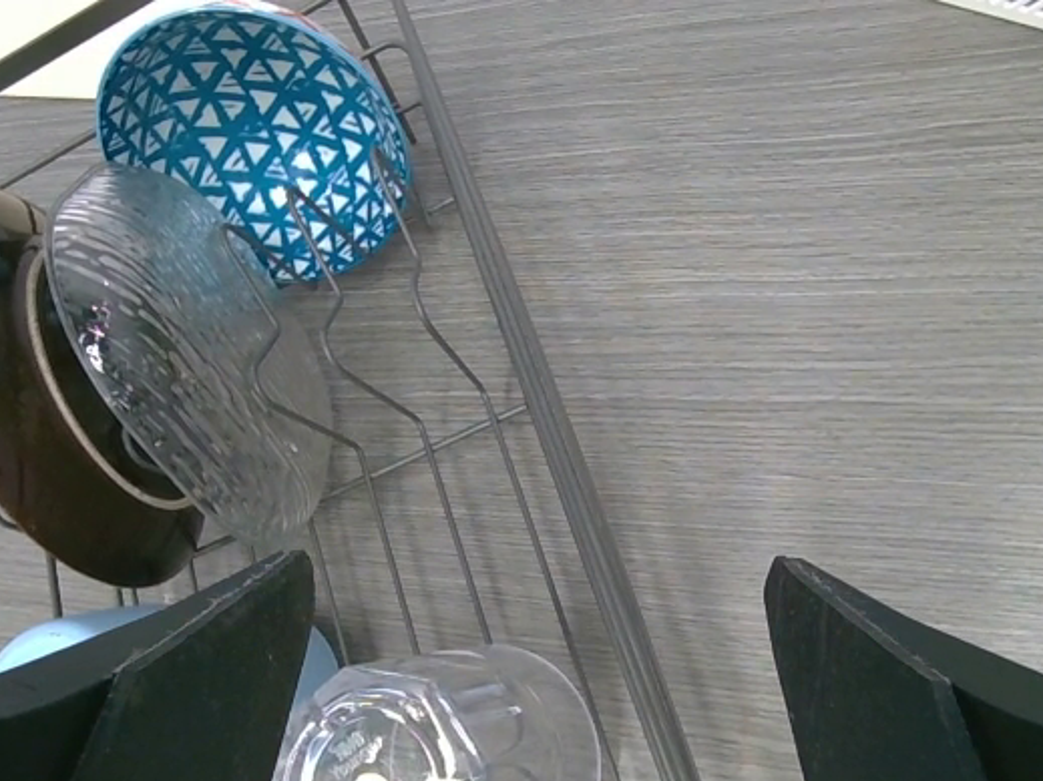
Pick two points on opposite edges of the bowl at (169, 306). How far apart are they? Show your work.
Physical span: about 13.7 cm
Opposite edges: (80, 179), (307, 518)
Apparent span = sqrt((307 - 80)^2 + (518 - 179)^2) = 408 px
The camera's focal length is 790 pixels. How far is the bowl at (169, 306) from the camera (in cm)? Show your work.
Distance = focal length * physical span / apparent span = 790 * 13.7 / 408 = 26.5 cm
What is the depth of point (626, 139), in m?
0.358
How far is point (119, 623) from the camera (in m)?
0.243
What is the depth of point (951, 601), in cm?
27.7
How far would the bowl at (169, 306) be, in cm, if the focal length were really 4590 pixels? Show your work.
Distance = focal length * physical span / apparent span = 4590 * 13.7 / 408 = 154.1 cm
